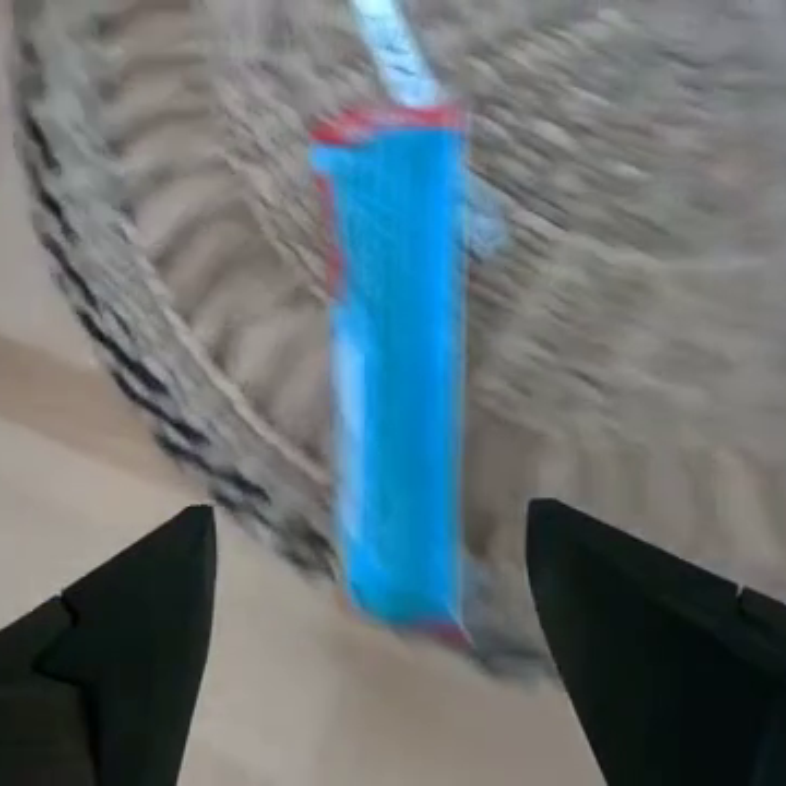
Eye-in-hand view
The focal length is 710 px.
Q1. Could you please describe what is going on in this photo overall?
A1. A blue item with red edges, which looks like a packaged bar, lies over a rounded, woven-looking grey-brown surface with a dark-patterned rim. Two black gripper jaws reach in from the lower corners, and a pale, smooth surface is visible below. The picture is rather blurry, as if the camera was moving.

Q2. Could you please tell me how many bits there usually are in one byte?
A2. Eight bits

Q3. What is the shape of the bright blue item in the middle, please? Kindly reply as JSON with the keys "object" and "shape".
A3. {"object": "bright blue item", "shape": "elongated rectangle"}

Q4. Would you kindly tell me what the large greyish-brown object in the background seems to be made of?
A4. It seems to be made of woven fibre or cord, though the blur makes it hard to be certain.

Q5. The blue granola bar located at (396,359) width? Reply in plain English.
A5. Width-wise, the blue granola bar located at (396,359) comes in at 3.0 centimeters.

